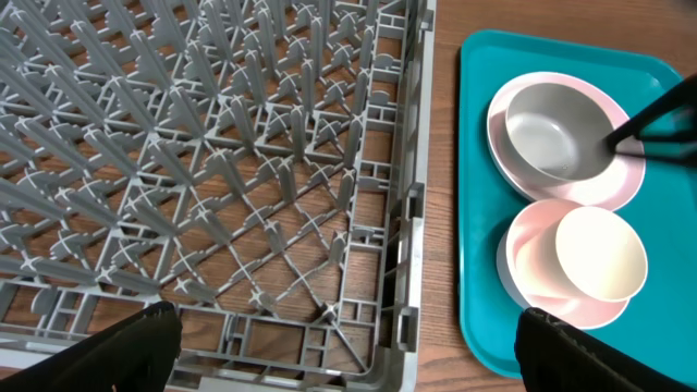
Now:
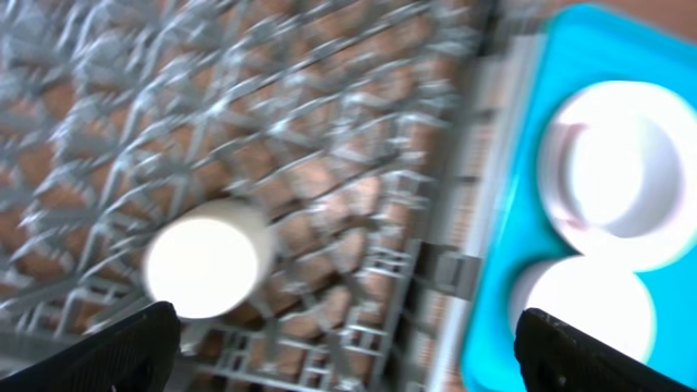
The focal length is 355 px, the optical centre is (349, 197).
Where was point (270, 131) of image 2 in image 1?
[255, 143]
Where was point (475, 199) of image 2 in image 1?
[418, 140]
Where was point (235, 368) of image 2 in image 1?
[236, 352]
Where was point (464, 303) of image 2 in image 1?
[426, 220]
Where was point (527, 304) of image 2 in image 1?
[505, 248]
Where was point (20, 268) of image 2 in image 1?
[45, 274]
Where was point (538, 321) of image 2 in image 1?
on the gripper
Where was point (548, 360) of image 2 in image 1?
on the gripper
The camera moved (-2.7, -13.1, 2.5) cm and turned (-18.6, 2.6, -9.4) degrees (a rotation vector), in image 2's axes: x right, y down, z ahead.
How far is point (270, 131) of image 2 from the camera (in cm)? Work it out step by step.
Same point in image 1: (255, 143)
Lens distortion: small
Corrected for the turn = (255, 143) rotated by (18.6, -2.6, 9.4) degrees = (247, -6)
Disparity in y = -6 − 131 = -137 px
Pixels from centre = -6 − 197 = -203 px
Depth = (focal length × move down − pixels from centre × move ahead) / disparity = (355 × (-13.1) − (-203) × 2.5) / (-137) = (-4650.5 − (-507.5)) / (-137) = -4143 / (-137) = 30.2 cm
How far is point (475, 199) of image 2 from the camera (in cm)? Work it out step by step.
Same point in image 1: (418, 140)
Lens distortion: small
Corrected for the turn = (418, 140) rotated by (18.6, -2.6, 9.4) degrees = (427, 25)
Disparity in y = 25 − 199 = -174 px
Pixels from centre = 25 − 197 = -172 px
Depth = (focal length × move down − pixels from centre × move ahead) / disparity = (355 × (-13.1) − (-172) × 2.5) / (-174) = (-4650.5 − (-430)) / (-174) = -4220.5 / (-174) = 24.3 cm
